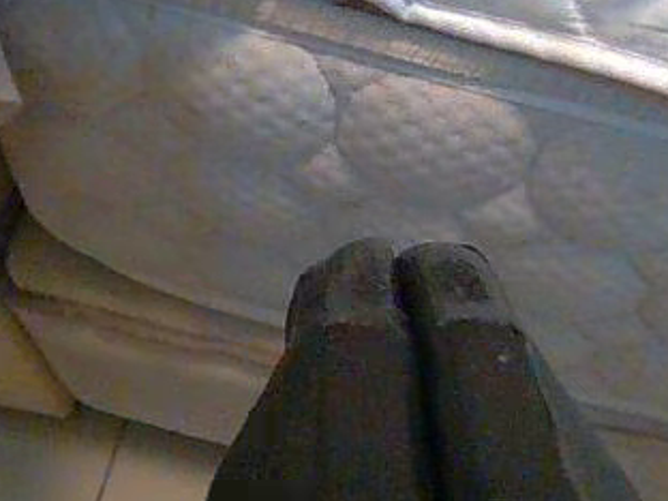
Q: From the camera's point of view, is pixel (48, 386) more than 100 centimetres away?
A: no
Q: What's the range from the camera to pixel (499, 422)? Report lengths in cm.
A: Roughly 6.7 centimetres from the viewpoint.
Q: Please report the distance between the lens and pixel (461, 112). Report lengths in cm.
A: It's roughly 32.9 centimetres from the lens.
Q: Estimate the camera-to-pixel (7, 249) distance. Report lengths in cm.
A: Looks like 51.8 centimetres.
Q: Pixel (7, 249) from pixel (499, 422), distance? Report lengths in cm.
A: They're about 49.7 centimetres apart.
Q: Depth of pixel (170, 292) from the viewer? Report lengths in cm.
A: Approximately 51.7 centimetres.
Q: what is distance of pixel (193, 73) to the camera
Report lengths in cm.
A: That's 33.8 centimetres.
